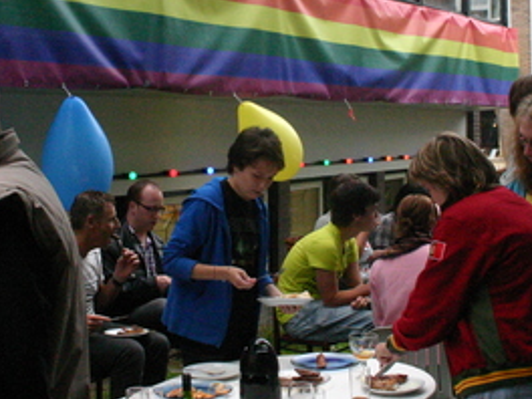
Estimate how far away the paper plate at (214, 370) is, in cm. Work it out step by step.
Edge pixels: (182, 371), (239, 371)
Physical size: about 24.5 cm
Size in the image = 239 - 182 = 57 px
Focal length: about 930 px
Distance = focal length * physical size / size in the image = 930 * 24.5 / 57 = 399.7 cm
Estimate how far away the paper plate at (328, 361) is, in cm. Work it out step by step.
Edge pixels: (290, 361), (358, 361)
Physical size: about 31.4 cm
Size in the image = 358 - 290 = 68 px
Distance = focal length * physical size / size in the image = 930 * 31.4 / 68 = 429.4 cm
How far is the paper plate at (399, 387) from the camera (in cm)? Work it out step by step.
Edge pixels: (370, 386), (424, 388)
Physical size: about 22.1 cm
Size in the image = sqrt((424 - 370)^2 + (388 - 386)^2) = 54 px
Distance = focal length * physical size / size in the image = 930 * 22.1 / 54 = 380.6 cm
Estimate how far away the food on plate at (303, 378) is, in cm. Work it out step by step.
Edge pixels: (279, 377), (325, 377)
Physical size: about 19.1 cm
Size in the image = 325 - 279 = 46 px
Distance = focal length * physical size / size in the image = 930 * 19.1 / 46 = 386.2 cm
